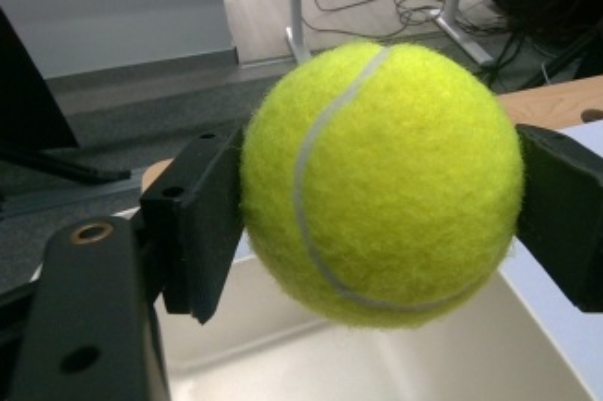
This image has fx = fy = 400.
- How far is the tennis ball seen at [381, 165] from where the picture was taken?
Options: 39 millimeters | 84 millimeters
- 84 millimeters
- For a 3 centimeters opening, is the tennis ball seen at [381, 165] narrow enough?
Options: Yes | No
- No
